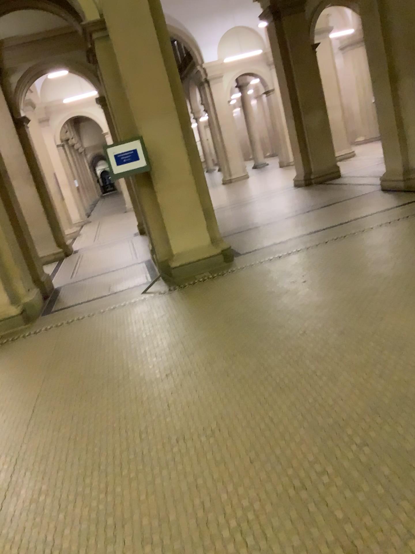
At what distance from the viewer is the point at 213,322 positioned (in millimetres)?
4070

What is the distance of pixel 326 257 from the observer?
499 centimetres

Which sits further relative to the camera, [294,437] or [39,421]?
[39,421]

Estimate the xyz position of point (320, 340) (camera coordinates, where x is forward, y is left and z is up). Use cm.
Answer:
(319, -79, -48)

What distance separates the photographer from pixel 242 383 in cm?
290

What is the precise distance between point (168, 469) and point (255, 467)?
1.45 ft

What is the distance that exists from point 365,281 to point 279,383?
1.69 meters

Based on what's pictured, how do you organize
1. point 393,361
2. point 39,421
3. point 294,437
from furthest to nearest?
point 39,421, point 393,361, point 294,437

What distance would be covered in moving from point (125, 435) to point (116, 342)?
1627mm

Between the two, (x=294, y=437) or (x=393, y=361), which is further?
(x=393, y=361)

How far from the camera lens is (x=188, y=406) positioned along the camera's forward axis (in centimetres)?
279

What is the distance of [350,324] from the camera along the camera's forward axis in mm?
3295

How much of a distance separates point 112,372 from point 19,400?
2.37 feet

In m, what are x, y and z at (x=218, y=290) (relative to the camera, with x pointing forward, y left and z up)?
(4.95, -0.13, -0.21)

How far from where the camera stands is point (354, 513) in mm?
1735

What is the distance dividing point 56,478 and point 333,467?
143 centimetres

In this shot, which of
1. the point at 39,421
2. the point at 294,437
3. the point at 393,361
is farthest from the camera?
the point at 39,421

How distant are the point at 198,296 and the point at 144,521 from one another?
3059 millimetres

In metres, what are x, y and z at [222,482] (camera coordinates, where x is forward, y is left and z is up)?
(2.08, -0.07, -0.96)

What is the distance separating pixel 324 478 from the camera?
6.36 feet

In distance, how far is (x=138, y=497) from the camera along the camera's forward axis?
2121 mm

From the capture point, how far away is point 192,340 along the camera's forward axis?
3.81 m
